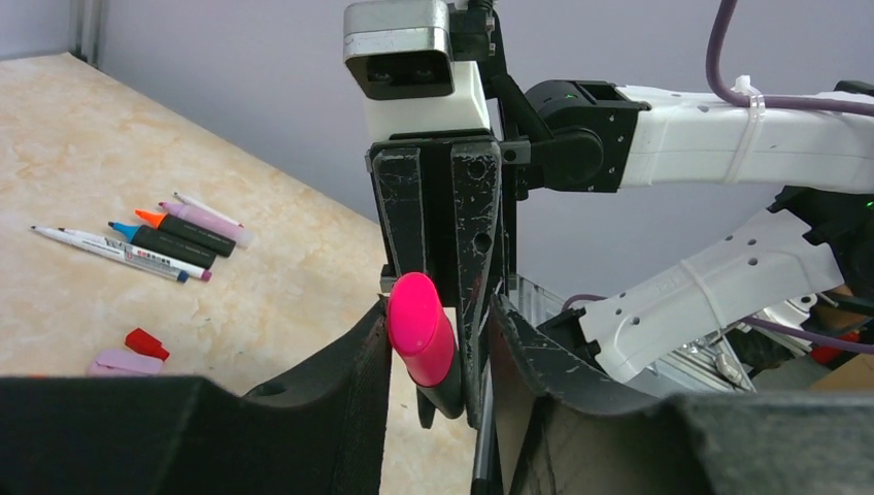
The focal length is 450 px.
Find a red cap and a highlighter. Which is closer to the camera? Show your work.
Red cap: at (143, 344), depth ~ 35.7 cm
Highlighter: at (165, 222), depth ~ 45.8 cm
Compare the depths: 35.7 < 45.8
Answer: red cap
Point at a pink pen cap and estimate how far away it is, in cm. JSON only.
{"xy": [192, 213], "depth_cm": 48.9}
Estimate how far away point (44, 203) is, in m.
0.422
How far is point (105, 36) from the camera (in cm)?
66.9
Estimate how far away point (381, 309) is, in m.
0.133
